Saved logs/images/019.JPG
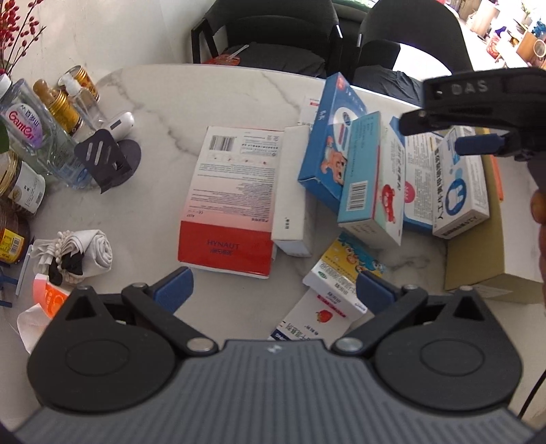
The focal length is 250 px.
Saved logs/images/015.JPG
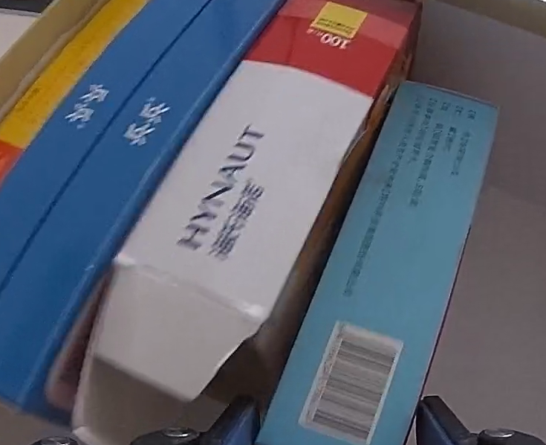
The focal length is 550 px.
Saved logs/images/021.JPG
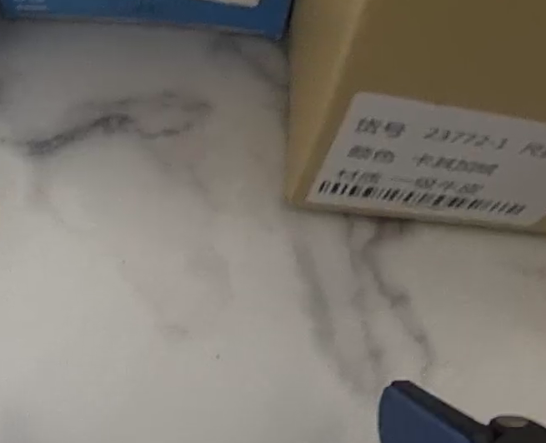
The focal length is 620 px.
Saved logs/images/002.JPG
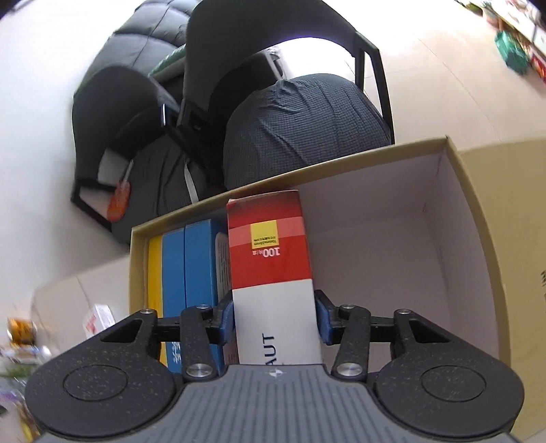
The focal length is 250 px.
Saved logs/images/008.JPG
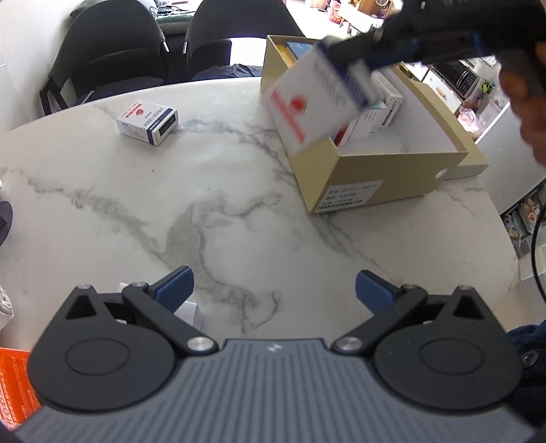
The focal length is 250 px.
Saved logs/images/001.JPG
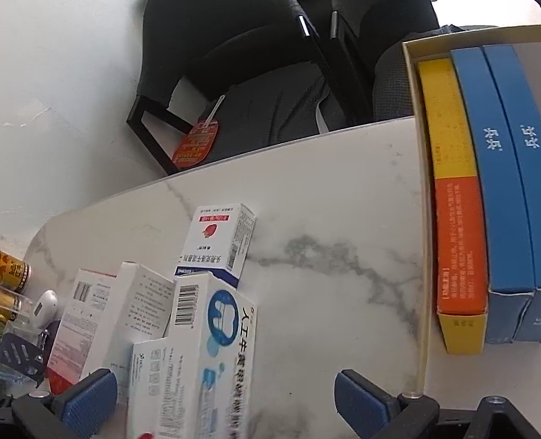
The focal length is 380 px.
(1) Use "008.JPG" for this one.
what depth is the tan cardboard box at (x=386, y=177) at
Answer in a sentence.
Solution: The tan cardboard box at (x=386, y=177) is at a depth of 11.1 inches.
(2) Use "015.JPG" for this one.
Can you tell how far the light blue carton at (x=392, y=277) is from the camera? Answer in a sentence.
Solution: The picture puts the light blue carton at (x=392, y=277) at a depth of 6.3 inches.
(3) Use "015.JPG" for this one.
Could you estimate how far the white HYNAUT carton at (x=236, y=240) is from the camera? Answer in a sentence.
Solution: The distance between the lens and the white HYNAUT carton at (x=236, y=240) is 5.5 inches.
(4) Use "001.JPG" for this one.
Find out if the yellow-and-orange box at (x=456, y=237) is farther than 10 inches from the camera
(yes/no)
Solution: no
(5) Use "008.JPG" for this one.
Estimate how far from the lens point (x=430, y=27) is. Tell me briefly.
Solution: Point (x=430, y=27) appears at a camera distance of 3.1 inches.
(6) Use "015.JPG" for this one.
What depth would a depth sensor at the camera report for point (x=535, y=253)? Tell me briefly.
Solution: Looking through the camera, point (x=535, y=253) is about 9.3 inches away.
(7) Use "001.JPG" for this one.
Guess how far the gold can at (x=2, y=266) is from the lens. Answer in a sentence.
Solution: The camera depth at the gold can at (x=2, y=266) is 21.4 inches.
